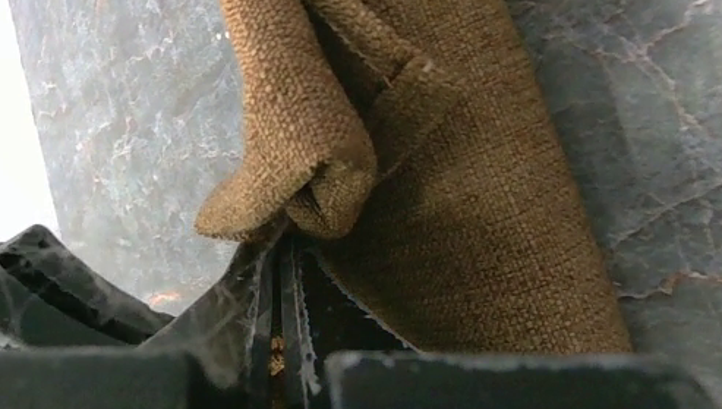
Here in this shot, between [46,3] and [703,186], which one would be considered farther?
[46,3]

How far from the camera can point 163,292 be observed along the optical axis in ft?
1.154

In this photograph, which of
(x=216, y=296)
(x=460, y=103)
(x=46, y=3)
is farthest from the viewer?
(x=46, y=3)

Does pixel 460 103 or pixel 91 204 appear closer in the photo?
pixel 460 103

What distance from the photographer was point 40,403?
32mm

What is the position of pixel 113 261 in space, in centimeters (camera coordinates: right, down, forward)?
(-17.1, 4.0, 42.4)

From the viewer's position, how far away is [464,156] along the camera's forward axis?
0.388 ft

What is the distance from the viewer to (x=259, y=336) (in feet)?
0.274

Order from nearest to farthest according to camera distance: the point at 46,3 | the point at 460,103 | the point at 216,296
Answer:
the point at 216,296 → the point at 460,103 → the point at 46,3

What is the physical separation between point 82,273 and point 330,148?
10.0 centimetres

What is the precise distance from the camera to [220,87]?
0.764 feet

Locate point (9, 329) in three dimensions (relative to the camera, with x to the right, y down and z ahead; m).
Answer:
(-0.075, 0.027, 0.129)

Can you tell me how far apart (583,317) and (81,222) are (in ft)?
1.434

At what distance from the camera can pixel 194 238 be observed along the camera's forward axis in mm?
292

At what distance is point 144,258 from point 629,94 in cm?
30.8

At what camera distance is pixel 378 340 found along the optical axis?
8.4cm

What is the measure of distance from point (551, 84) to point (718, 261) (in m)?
0.041

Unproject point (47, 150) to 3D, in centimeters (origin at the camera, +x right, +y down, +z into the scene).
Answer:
(-26.8, -4.6, 51.1)

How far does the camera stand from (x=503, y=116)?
0.117m

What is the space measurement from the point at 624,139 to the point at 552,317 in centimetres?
3.4

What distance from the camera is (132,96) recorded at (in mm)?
312

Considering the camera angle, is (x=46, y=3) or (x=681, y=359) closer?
(x=681, y=359)

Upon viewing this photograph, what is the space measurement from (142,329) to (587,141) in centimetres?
11.6
